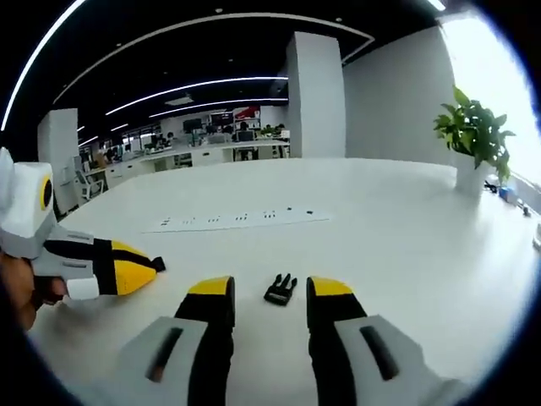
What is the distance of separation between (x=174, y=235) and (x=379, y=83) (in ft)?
10.222

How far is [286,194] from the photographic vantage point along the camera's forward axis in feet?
1.166

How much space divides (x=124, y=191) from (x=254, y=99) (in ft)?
16.561

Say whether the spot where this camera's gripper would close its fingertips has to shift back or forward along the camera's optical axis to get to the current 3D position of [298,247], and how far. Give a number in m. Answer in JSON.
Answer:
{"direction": "forward", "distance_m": 0.063}

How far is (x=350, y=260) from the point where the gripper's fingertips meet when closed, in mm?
79

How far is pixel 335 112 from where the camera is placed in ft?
7.312

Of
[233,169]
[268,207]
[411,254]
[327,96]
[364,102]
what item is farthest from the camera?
[364,102]

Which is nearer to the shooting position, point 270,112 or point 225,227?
point 225,227

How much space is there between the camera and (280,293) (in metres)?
0.126

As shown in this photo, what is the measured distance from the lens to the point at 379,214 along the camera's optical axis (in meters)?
0.247

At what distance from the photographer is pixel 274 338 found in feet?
0.302

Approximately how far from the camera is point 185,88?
11.645 ft

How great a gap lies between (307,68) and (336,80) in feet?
1.603

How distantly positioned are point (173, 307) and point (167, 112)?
561.8cm

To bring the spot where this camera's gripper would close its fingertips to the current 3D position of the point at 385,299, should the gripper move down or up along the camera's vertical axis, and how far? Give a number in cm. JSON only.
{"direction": "down", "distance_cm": 2.6}

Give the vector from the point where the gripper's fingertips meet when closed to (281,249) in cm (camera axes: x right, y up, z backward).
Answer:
(0.1, 0.2, -6.2)

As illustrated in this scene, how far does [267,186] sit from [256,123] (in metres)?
4.974

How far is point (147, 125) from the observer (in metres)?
4.048

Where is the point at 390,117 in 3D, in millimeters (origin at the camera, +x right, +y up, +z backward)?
(1754, 1213, -1903)

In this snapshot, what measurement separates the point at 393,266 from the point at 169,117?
18.518 feet

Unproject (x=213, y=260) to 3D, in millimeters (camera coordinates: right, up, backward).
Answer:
(-59, -63, -173)

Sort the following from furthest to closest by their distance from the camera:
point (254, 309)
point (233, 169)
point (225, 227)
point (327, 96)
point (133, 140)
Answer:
1. point (133, 140)
2. point (327, 96)
3. point (233, 169)
4. point (225, 227)
5. point (254, 309)

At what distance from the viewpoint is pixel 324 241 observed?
0.197m

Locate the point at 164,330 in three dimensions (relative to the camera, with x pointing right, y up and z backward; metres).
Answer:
(-0.046, -0.057, -0.052)

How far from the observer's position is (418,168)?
612 mm

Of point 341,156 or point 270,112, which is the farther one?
point 270,112

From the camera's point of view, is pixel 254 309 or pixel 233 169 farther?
pixel 233 169
